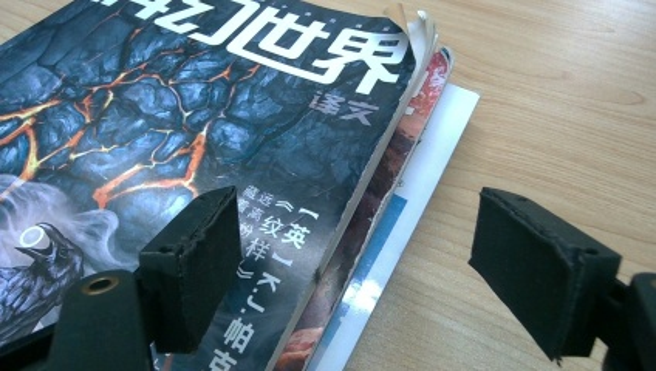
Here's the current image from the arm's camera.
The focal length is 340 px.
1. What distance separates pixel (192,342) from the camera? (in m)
~0.064 metres
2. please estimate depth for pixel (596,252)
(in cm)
~6.0 centimetres
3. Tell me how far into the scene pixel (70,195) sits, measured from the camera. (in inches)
~4.6 inches
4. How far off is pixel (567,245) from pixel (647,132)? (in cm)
~17.8 centimetres
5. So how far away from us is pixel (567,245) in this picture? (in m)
~0.063 metres
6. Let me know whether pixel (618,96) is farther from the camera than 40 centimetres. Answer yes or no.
no
